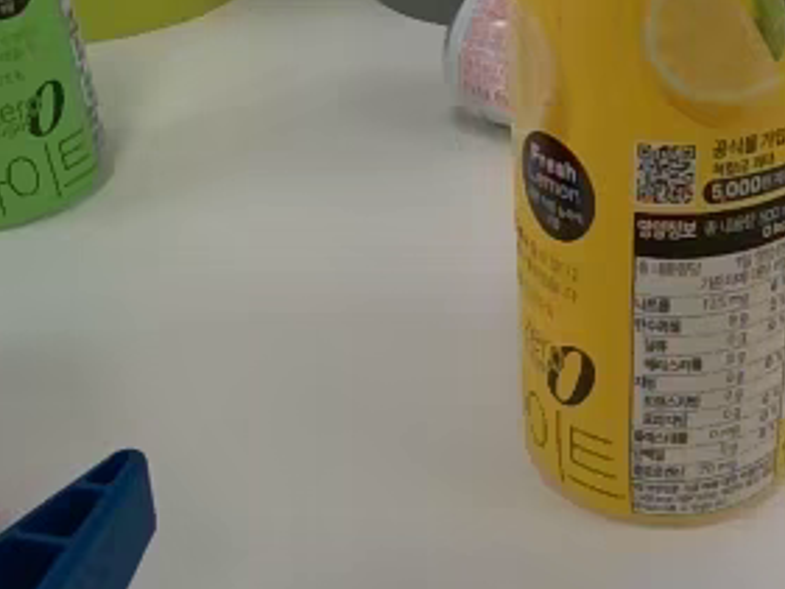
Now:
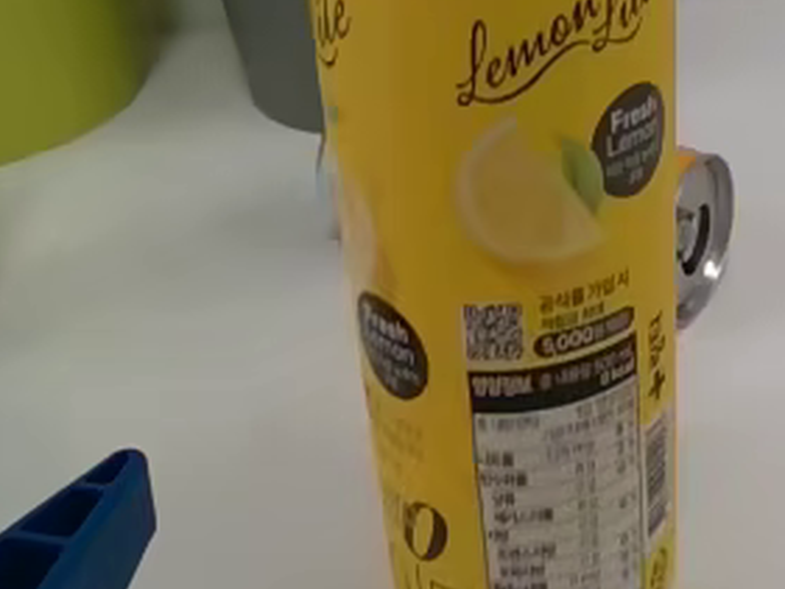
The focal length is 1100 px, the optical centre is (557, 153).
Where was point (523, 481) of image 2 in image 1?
[677, 328]
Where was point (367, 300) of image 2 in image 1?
[535, 139]
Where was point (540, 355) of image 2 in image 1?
[708, 201]
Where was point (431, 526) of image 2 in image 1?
[578, 369]
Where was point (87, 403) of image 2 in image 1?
[222, 256]
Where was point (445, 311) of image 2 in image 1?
[618, 150]
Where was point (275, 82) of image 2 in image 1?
out of view
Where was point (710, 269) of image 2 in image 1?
out of view
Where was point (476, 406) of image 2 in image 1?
[639, 248]
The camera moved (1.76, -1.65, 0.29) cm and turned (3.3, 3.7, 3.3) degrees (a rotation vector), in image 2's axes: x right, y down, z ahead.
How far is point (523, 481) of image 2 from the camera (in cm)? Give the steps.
Match in image 1: (677, 328)
Lens distortion: small
Corrected for the turn = (677, 328) rotated by (-3.3, -3.7, -3.3) degrees = (618, 387)
Parallax in x = 618 − 523 = 95 px
Pixels from centre = 618 − 557 = 61 px
Depth = (focal length × move right − pixels from centre × move ahead) ÷ parallax = (1100 × 1.76 − 61 × 0.29) ÷ 95 = (1936 − 17.69) ÷ 95 = 1918.31 ÷ 95 = 20.2 cm
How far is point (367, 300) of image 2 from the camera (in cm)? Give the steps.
Match in image 1: (535, 139)
Lens distortion: small
Corrected for the turn = (535, 139) rotated by (-3.3, -3.7, -3.3) degrees = (465, 206)
Parallax in x = 465 − 367 = 98 px
Pixels from centre = 465 − 557 = -92 px
Depth = (focal length × move right − pixels from centre × move ahead) ÷ parallax = (1100 × 1.76 − (-92) × 0.29) ÷ 98 = (1936 − (-26.68)) ÷ 98 = 1962.68 ÷ 98 = 20.0 cm
